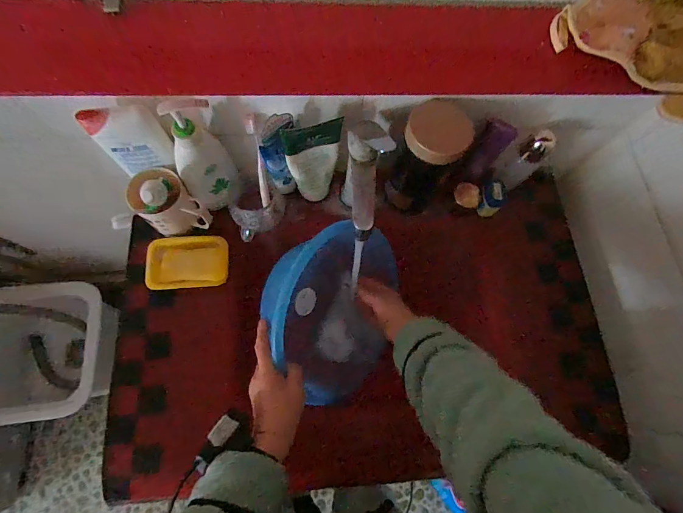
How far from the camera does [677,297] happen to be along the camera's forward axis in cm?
53.0

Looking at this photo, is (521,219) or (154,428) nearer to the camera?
(154,428)

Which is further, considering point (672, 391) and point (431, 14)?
point (672, 391)

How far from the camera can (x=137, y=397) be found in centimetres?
53.4

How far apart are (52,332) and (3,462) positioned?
1.624ft

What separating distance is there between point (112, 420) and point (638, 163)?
911 mm

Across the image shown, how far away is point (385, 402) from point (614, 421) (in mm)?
362

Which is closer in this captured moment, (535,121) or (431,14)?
(431,14)

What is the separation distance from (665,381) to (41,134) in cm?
143.1

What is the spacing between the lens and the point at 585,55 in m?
0.34

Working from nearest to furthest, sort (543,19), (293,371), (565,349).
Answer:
(543,19), (293,371), (565,349)

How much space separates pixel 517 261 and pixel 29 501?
1.63 m

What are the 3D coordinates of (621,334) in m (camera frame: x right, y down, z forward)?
(0.499, 0.138, 0.622)

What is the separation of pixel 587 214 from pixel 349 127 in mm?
497

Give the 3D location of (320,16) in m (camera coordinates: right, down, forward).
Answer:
(-0.020, -0.230, 0.336)

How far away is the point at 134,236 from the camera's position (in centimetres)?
62.0

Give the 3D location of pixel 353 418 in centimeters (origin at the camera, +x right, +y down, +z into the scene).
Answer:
(2.1, 28.2, 60.6)

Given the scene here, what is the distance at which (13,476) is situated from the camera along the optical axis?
1.15m

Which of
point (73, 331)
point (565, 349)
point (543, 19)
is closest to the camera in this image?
point (543, 19)

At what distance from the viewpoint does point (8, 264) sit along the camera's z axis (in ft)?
2.99

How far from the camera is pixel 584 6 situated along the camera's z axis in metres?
0.36

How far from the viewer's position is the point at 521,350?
0.62 metres

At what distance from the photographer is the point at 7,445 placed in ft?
3.73
